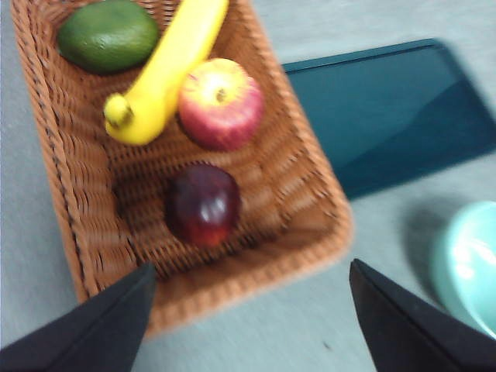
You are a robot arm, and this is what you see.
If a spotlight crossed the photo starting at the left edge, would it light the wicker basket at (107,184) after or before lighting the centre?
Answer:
before
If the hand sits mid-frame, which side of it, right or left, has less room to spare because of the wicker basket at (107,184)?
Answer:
left
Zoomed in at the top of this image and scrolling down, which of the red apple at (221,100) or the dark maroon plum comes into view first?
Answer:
the red apple
